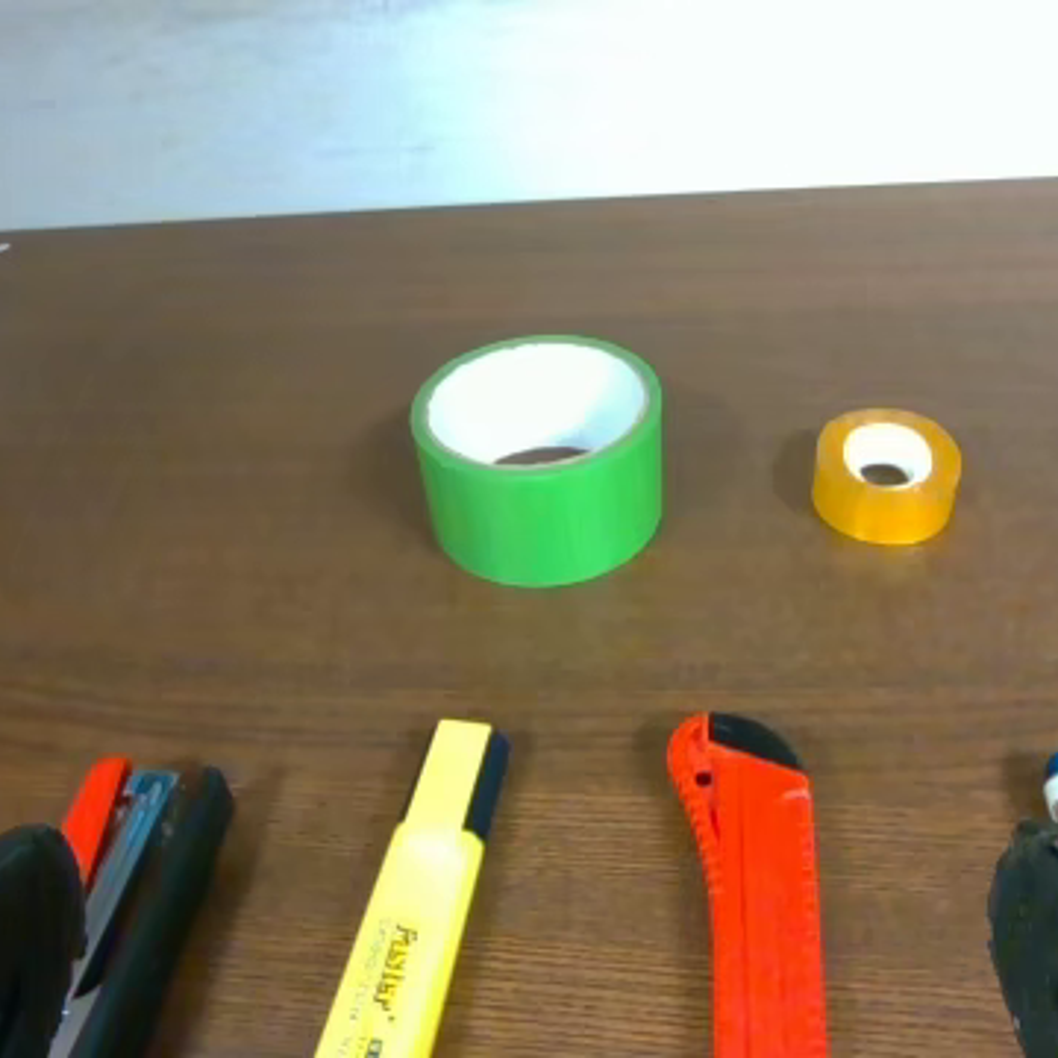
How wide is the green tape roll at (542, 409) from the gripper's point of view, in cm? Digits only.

8.1

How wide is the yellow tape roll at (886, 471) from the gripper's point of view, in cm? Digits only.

4.9

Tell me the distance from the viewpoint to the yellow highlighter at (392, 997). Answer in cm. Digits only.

22.0

